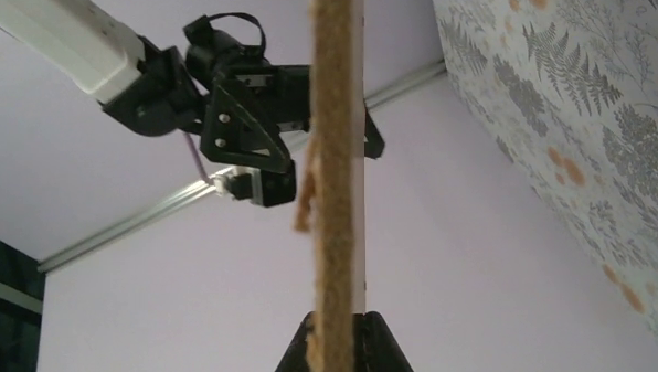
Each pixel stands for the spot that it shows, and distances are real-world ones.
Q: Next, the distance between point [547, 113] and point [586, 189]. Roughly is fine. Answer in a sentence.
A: My estimate is 10 centimetres.
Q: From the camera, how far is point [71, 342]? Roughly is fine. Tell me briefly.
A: 91 centimetres or so.
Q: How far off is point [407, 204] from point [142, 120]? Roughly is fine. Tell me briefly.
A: ~52 centimetres
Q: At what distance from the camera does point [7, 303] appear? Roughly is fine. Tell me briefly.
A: Maybe 210 centimetres.
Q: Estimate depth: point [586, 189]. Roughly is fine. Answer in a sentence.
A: It's roughly 57 centimetres from the lens.
